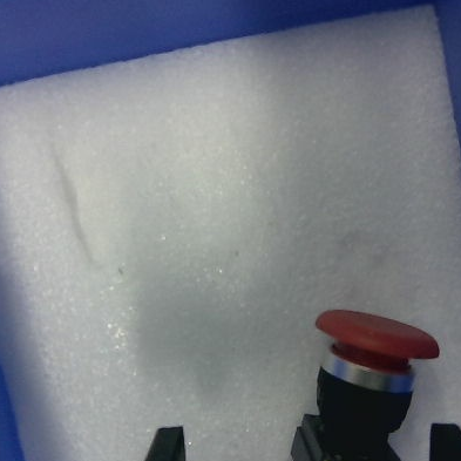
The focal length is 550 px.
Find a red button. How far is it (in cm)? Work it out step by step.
Location: (374, 341)
Endpoints: (317, 325), (431, 358)
Size in pixels = sqrt((431 - 317)^2 + (358 - 325)^2) = 119 px
Real size ≈ 3.6 cm
Distance = focal length * real size / size in pixels = 550 * 3.6 / 119 = 16.6 cm
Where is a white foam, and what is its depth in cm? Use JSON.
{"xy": [169, 209], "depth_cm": 19.5}
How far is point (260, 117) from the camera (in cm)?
19.1
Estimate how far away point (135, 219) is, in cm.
19.5
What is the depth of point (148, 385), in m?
0.202
